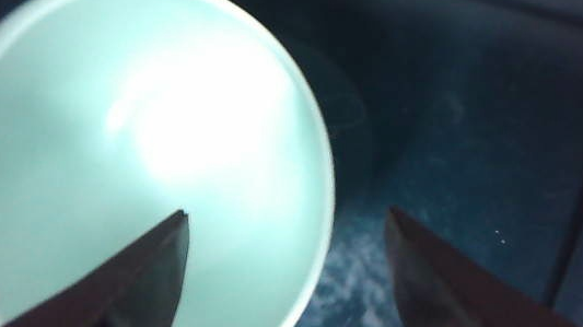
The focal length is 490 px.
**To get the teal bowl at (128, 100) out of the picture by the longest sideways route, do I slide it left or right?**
Right

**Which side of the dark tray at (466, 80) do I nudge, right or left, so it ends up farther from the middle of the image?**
Left

